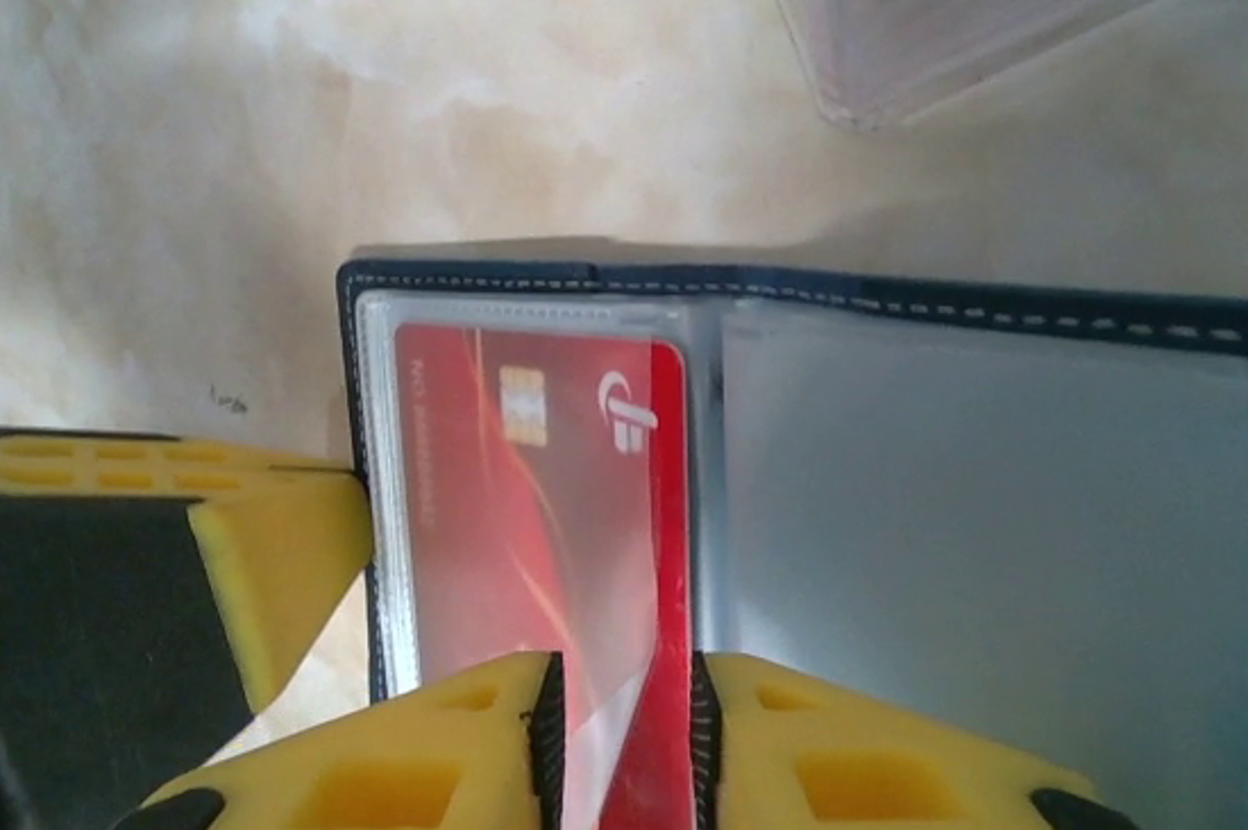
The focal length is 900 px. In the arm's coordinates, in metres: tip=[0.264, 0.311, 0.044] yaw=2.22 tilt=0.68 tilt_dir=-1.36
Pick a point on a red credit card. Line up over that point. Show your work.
Red credit card: pixel (545, 441)
Where the gripper would land: (771, 587)
Error right in the image ~ -0.037 m
Error up in the image ~ 0.014 m
Image right, in the arm's axes = (cos(yaw), sin(yaw)) = (cos(2.22), sin(2.22)) = (-0.605, 0.797)
Image up, in the arm's axes = (-sin(yaw), cos(yaw)) = (-0.797, -0.605)
Move = error right * image right + error up * image up = -0.037 * (-0.605, 0.797) + 0.014 * (-0.797, -0.605) = (0.011, -0.038) m
New position = tip + move = (0.264, 0.311) + (0.011, -0.038) = (0.275, 0.273) m
Distance to move = sqrt(0.011**2 + (-0.038)**2) = 0.040 m
Already lined up (within 0.02 m)? 0.040 >= 0.02, so no
